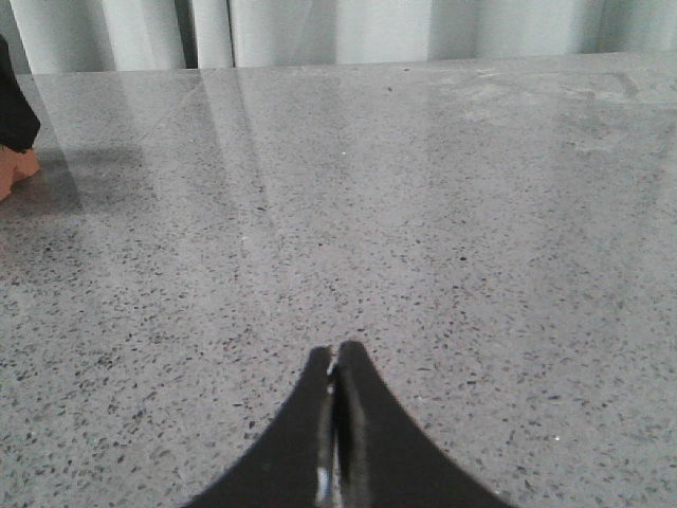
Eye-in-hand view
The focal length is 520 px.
Measured from the camera, is pixel column 464, row 443 farther than pixel column 68, row 170?
No.

Pixel column 648, row 341 is how far from the camera (mm)?
210 mm from the camera.

Give me the range from the camera to pixel column 472, row 194. Use mm.
Estimated at 325 mm.

Pixel column 284, row 338 is further than pixel column 450, row 423 by how much (mm)?
It's 41 mm deeper.

If I'm looking through this camera, how far away is pixel column 562, row 424 (mm)?
I'd say 178 mm.

How far is pixel column 450, row 423 from pixel column 68, row 170 (mm)?
Roughly 333 mm in a straight line.

distance from pixel column 464, row 443 to pixel column 562, row 424 (mm)?
They're about 35 mm apart.

